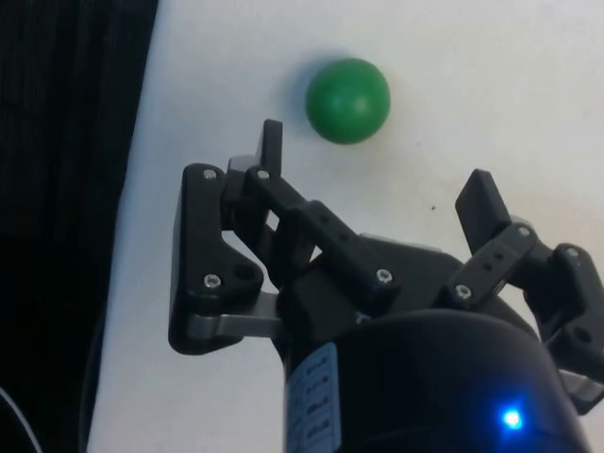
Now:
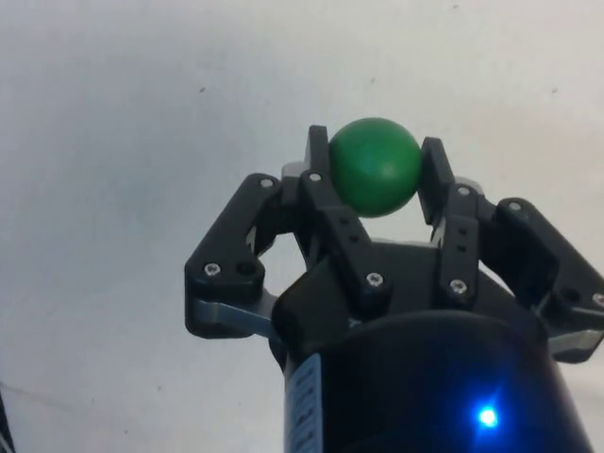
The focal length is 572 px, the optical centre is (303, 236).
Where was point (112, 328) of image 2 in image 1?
[238, 412]
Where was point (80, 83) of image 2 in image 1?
[319, 170]
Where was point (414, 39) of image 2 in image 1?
out of view
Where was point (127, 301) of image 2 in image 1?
[266, 388]
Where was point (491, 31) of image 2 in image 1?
out of view
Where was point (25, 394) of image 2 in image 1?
out of view
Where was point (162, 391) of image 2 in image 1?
out of view
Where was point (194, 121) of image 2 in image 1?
[421, 227]
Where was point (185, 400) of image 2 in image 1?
out of view
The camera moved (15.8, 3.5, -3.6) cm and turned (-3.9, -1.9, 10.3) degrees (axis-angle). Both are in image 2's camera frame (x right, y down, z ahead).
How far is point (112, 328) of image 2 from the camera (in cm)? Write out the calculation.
Same point in image 1: (238, 412)
Lens distortion: small
Without the rotation = (238, 412) rotated by (3.9, 1.9, -10.3) degrees = (286, 377)
Disparity in x = 286 - 112 = 174 px
Pixels from centre = 286 - 303 = -17 px
Depth = (focal length × move right - pixels from centre × move ahead) / disparity = (572 × 15.8 - (-17) × (-3.6)) / 174 = (9037.6 - 61.2) / 174 = 8976.4 / 174 = 51.6 cm
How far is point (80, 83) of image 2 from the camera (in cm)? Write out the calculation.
Same point in image 1: (319, 170)
Lens distortion: small
Without the rotation = (319, 170) rotated by (3.9, 1.9, -10.3) degrees = (322, 127)
Disparity in x = 322 - 80 = 242 px
Pixels from centre = 322 - 303 = 19 px
Depth = (focal length × move right - pixels from centre × move ahead) / disparity = (572 × 15.8 - 19 × (-3.6)) / 242 = (9037.6 - (-68.4)) / 242 = 9106 / 242 = 37.6 cm
